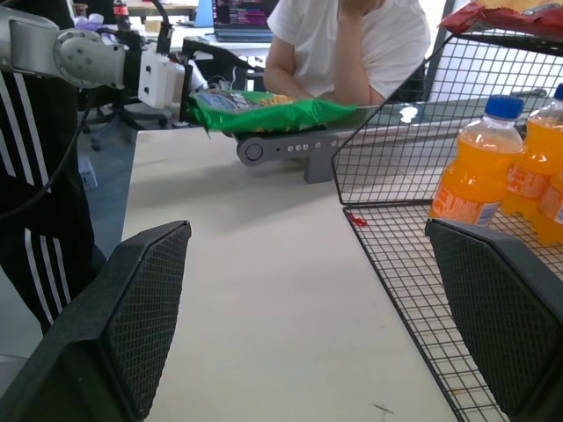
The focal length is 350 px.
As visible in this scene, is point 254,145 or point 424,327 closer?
point 424,327

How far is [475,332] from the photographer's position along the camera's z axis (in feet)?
0.26

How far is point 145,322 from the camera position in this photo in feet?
0.23

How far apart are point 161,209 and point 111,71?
16.6cm

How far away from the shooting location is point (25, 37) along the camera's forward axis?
0.34 meters

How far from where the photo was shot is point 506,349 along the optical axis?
68 mm

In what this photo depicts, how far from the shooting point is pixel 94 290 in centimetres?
6.5

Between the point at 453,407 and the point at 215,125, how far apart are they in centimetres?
34.0

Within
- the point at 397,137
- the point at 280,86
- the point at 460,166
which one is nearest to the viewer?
the point at 460,166

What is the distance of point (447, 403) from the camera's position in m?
0.24

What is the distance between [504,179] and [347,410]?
263 millimetres

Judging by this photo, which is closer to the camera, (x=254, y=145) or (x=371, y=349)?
(x=371, y=349)

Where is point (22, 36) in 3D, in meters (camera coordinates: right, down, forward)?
(-0.255, -0.176, 0.341)

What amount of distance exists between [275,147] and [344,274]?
188 millimetres

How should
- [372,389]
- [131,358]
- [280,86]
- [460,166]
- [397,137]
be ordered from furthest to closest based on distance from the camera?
[280,86]
[397,137]
[460,166]
[372,389]
[131,358]

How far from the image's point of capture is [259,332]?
0.937 feet

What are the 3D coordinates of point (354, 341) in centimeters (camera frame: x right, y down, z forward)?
(6.3, 10.7, 28.3)

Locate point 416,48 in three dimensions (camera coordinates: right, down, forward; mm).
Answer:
(351, -411, 859)

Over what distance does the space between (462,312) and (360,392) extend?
19.6 cm

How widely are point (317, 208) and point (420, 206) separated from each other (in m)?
0.14

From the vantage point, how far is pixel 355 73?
0.85m

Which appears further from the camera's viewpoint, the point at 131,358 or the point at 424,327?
the point at 424,327

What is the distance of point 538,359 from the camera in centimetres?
6.1
